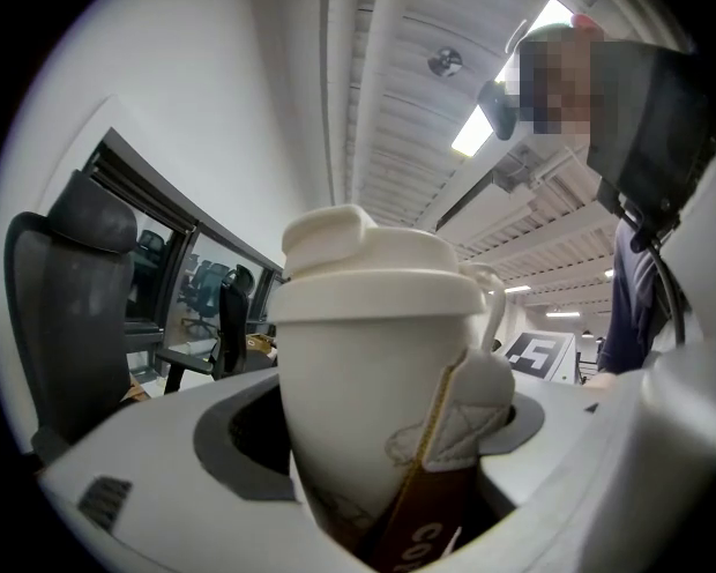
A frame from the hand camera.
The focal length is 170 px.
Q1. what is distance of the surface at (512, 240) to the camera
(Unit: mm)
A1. Its depth is about 2339 millimetres.

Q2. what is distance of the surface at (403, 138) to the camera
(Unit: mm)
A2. Its depth is about 1487 millimetres.

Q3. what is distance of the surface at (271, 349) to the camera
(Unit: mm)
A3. Its depth is about 2428 millimetres.

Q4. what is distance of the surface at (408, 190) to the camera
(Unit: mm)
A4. Its depth is about 2293 millimetres.

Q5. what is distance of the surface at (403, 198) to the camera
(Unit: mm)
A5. Its depth is about 2499 millimetres.

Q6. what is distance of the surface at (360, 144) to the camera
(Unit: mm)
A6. Its depth is about 1227 millimetres.

